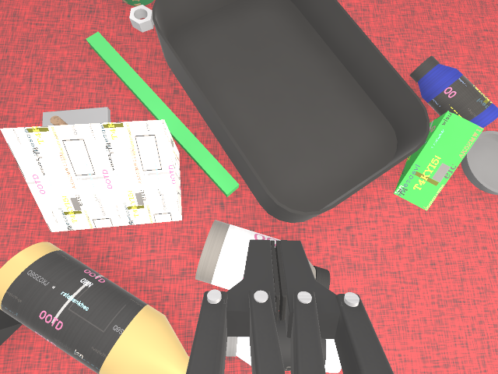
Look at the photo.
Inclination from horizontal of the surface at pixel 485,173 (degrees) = 0
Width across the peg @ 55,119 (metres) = 0.009
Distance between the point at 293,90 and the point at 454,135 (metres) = 0.186
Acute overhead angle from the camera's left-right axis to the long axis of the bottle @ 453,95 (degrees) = 51
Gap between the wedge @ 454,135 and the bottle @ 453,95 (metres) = 0.009
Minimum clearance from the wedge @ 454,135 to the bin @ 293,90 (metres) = 0.014
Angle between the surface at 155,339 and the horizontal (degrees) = 47
